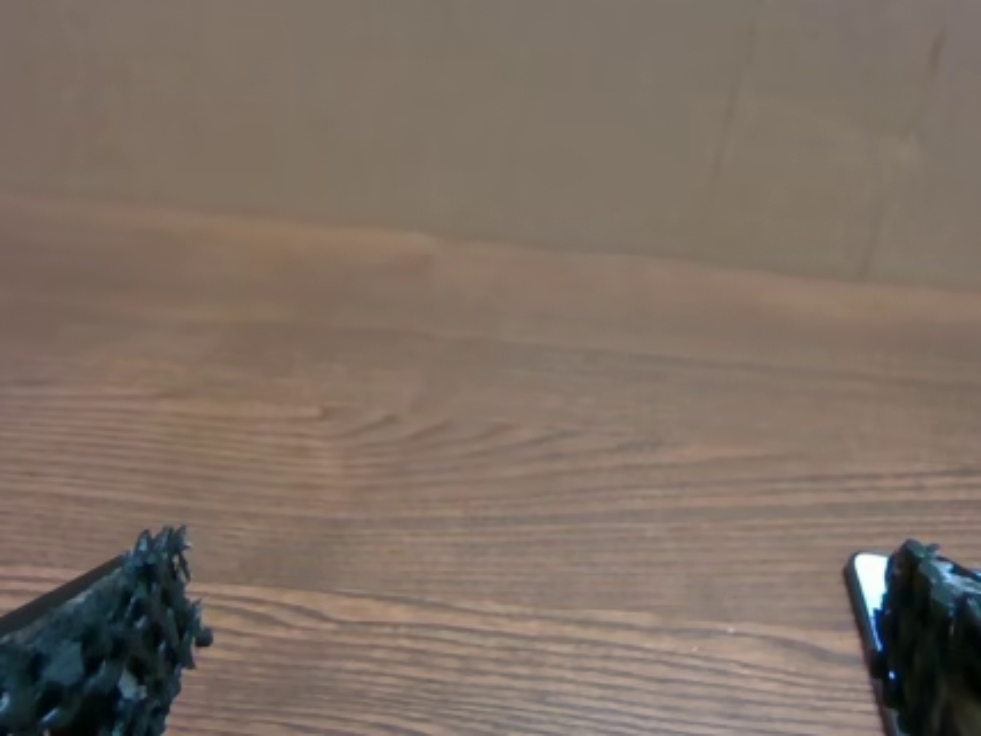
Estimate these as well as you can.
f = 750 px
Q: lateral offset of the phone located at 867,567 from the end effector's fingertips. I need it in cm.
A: Right: 14.6 centimeters.
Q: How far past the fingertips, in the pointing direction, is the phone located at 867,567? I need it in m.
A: Approximately 0.181 meters.
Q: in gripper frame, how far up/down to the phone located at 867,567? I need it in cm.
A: Down: 17.3 centimeters.
